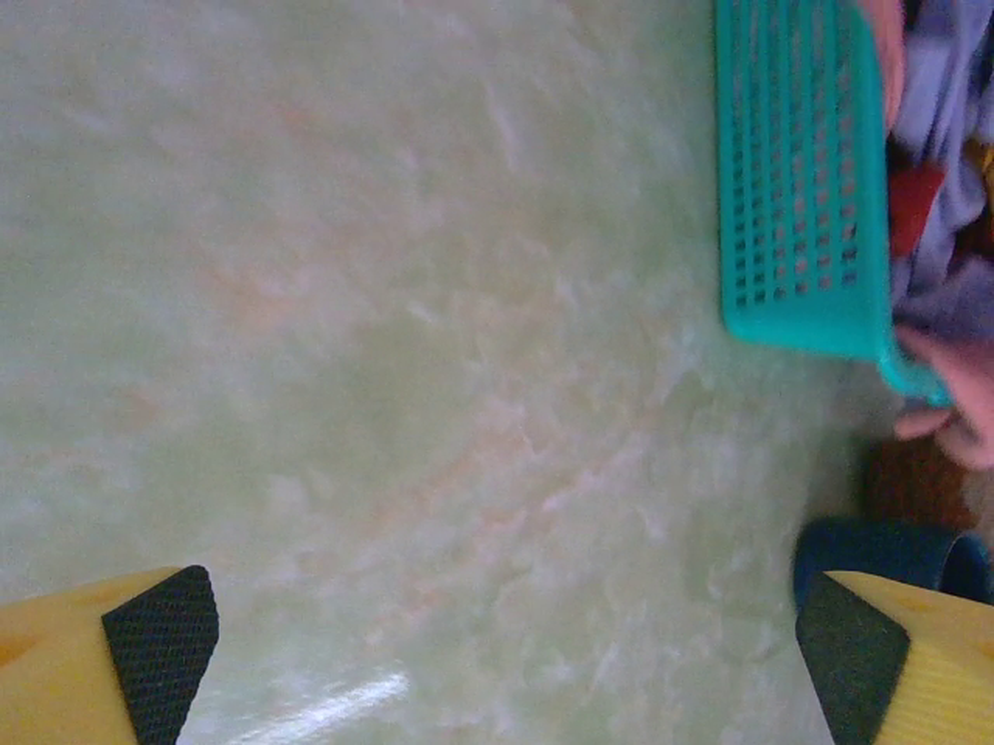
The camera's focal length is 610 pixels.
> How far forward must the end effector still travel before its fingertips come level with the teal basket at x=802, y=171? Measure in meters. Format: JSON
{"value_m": 0.25}
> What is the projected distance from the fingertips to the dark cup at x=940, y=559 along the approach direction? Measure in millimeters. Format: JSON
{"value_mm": 180}
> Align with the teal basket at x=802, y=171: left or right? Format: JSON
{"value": "right"}
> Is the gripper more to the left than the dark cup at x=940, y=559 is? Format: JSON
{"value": true}
